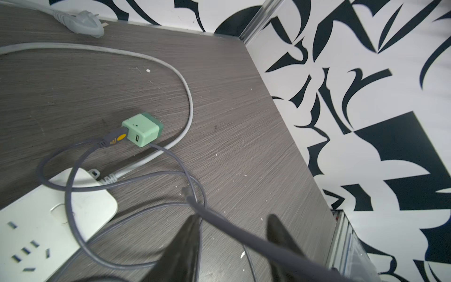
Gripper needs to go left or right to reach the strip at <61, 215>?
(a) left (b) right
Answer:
(a) left
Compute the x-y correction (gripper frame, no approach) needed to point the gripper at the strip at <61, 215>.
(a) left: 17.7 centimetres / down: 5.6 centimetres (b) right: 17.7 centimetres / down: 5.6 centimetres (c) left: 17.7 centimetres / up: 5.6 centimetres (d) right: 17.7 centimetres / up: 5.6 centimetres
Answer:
(a) left: 17.7 centimetres / down: 5.6 centimetres
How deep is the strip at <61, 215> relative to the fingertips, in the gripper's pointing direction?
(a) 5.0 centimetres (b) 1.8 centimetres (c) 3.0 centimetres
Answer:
(a) 5.0 centimetres
